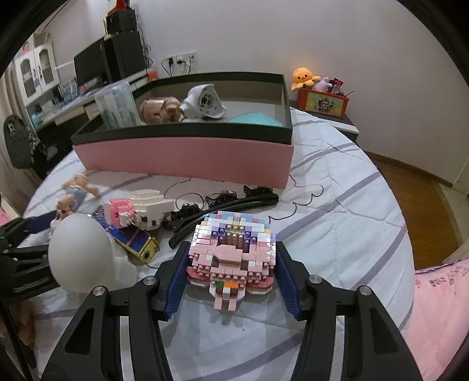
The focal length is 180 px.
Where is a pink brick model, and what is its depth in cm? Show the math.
Position in the image: (232, 253)
Opposite edges: (189, 256), (274, 266)
Size in pixels = √((274 - 189)² + (266 - 256)²) = 86 px
Physical size ≈ 4.7 cm
Distance from the camera = focal length · physical size / size in pixels = 180 · 4.7 / 86 = 9.8 cm
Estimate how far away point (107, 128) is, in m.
0.215
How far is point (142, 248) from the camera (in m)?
0.111
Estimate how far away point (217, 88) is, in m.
0.289
